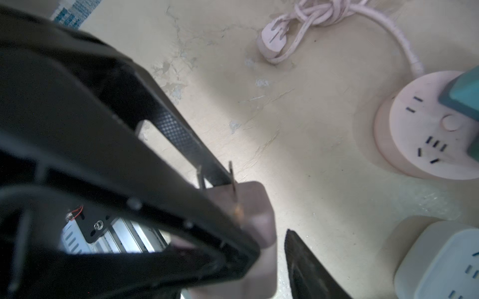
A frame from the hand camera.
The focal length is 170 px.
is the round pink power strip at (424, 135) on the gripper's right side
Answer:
yes
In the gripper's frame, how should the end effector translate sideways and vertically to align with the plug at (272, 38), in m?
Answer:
0.047 m to the right, then 0.106 m up
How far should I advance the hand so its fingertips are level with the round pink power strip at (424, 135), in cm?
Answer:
8.8 cm
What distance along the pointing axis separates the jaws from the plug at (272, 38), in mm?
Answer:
185 mm
